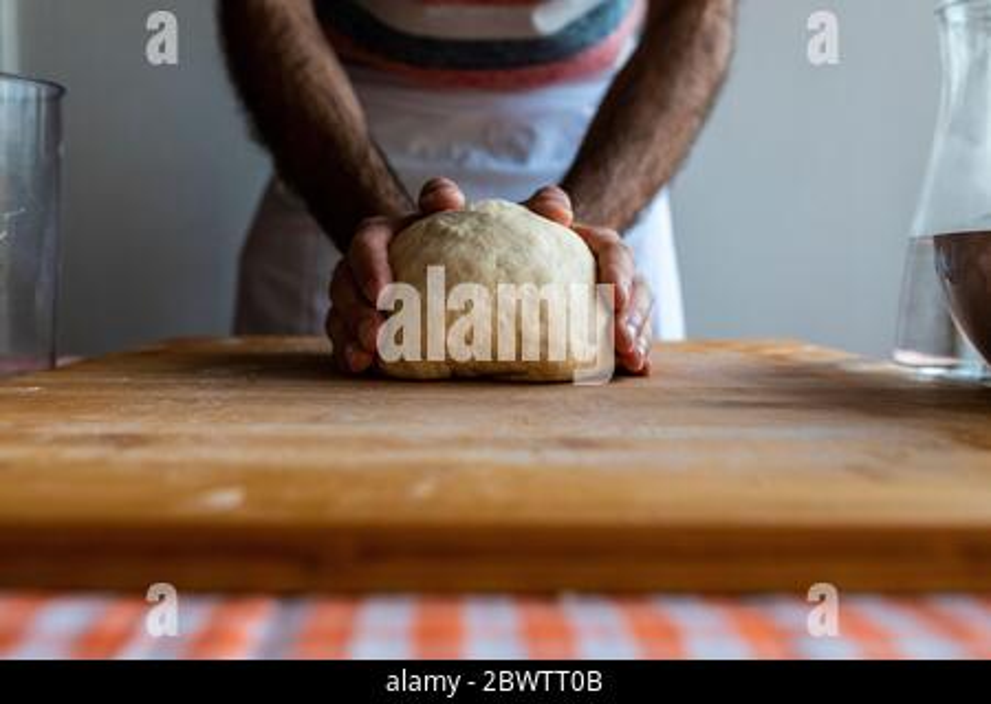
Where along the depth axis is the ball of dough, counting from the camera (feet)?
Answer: 3.2
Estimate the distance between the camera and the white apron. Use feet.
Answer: 4.7
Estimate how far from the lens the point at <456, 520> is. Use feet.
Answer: 2.2
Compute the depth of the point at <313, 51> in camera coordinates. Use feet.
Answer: 4.3
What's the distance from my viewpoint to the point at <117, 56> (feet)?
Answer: 5.7
